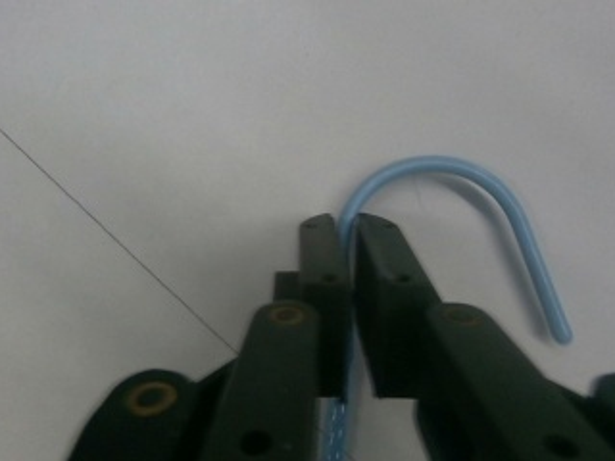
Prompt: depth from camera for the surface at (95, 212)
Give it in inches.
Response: Around 4.5 in

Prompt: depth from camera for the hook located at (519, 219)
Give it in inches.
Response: Around 4.3 in

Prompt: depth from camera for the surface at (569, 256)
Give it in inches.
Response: Around 4.3 in

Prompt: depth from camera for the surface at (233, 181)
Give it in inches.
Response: Around 4.5 in

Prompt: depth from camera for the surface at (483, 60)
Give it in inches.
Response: Around 4.5 in

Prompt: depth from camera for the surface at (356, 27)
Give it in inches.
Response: Around 4.6 in

